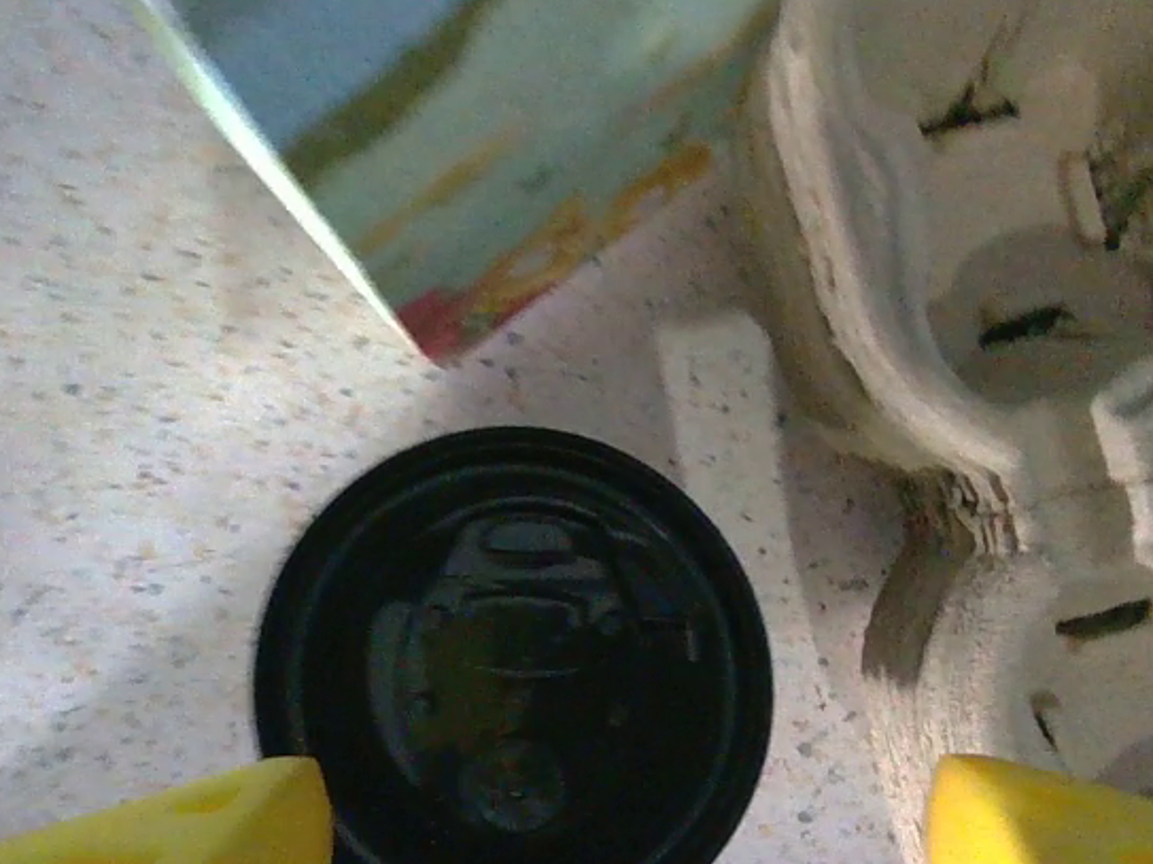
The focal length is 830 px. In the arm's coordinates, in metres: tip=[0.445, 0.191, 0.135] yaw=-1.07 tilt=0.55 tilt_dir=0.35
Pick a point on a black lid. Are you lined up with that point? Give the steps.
Black lid: at (512, 657)
Where the gripper would land: (591, 698)
Gap right in the picture ≈ -0.016 m
Gap up in the picture ≈ 0.009 m
Picture right, in the arm's axes = (cos(yaw), sin(yaw)) = (cos(-1.07), sin(-1.07)) = (0.480, -0.877)
Picture up, in the arm's axes = (-sin(yaw), cos(yaw)) = (0.877, 0.480)
Move = gap right × picture right + gap up × picture up = -0.016 × (0.480, -0.877) + 0.009 × (0.877, 0.480) = (0.000, 0.018) m
New position = tip + move = (0.445, 0.191) + (0.000, 0.018) = (0.445, 0.209) m
Distance to move = √(0.000² + 0.018²) = 0.018 m
Lined up (within 0.02 m)? 0.018 < 0.02, so yes
